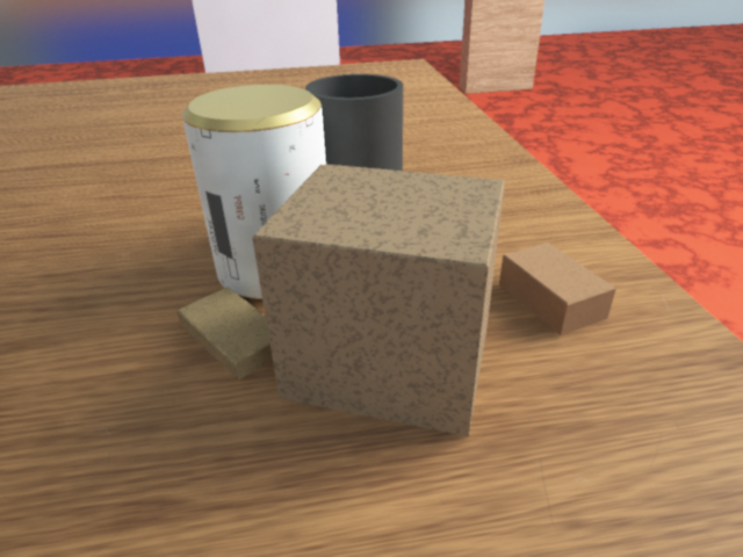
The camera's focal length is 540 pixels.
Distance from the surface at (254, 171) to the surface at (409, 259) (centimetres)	11.8 centimeters
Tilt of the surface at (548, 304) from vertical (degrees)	0°
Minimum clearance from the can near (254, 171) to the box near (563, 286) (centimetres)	10.5 centimeters
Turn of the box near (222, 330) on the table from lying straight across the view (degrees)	47°
